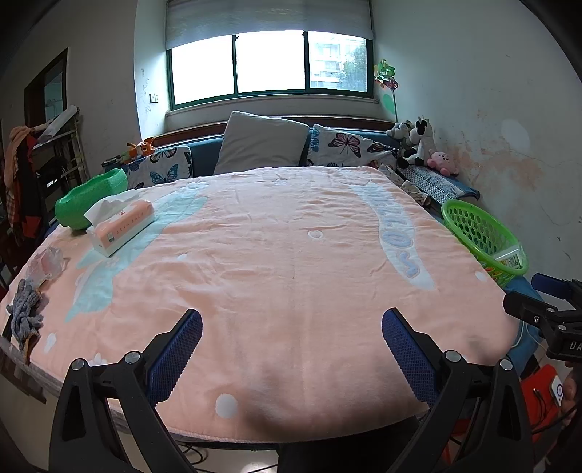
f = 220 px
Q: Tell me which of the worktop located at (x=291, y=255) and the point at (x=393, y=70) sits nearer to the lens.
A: worktop located at (x=291, y=255)
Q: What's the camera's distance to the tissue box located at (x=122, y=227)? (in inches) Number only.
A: 14.5
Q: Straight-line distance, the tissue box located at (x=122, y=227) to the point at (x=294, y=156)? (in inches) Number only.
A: 43.4
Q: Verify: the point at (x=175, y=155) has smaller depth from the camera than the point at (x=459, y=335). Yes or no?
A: No.
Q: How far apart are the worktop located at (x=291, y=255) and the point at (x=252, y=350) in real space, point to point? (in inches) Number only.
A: 6.3
